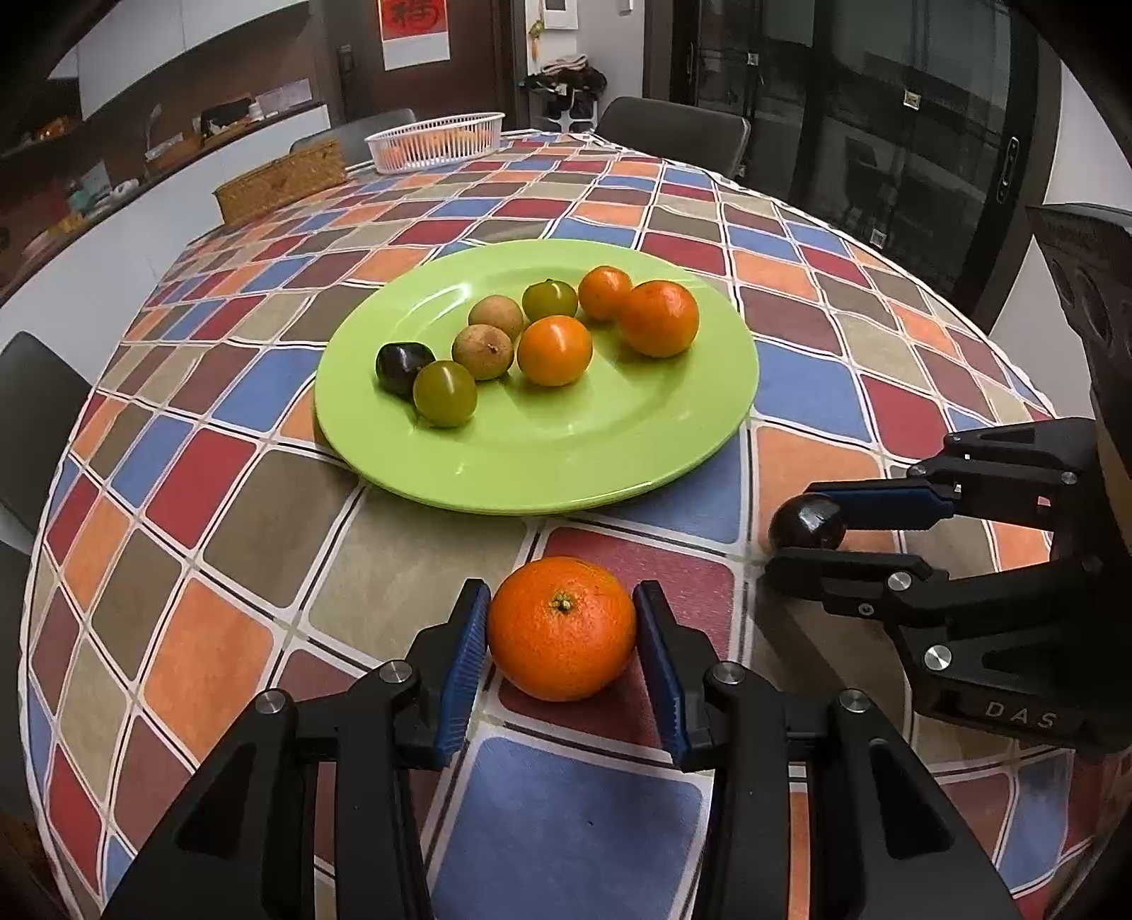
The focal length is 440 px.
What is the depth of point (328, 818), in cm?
9.2
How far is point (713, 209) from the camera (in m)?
0.392
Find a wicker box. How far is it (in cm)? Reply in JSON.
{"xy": [308, 170], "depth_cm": 53.7}
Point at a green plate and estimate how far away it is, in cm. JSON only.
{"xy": [610, 436], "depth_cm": 16.7}
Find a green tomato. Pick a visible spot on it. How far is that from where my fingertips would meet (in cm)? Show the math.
Where the fingertips would meet: pixel (560, 594), depth ≈ 13.1 cm
Green tomato: pixel (442, 388), depth ≈ 16.6 cm
Forward = object depth - fingertip depth = 16.6 - 13.1 = 3.5 cm
Right of the fingertips ≈ -4.7 cm
Down from the fingertips ≈ -7.2 cm
Straight-line distance = sqrt(forward^2 + right^2 + down^2) = sqrt(3.5^2 + (-4.7)^2 + (-7.2)^2) = 9.3 cm
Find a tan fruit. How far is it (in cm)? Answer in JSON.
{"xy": [481, 346], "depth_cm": 18.3}
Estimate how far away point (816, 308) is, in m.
0.261
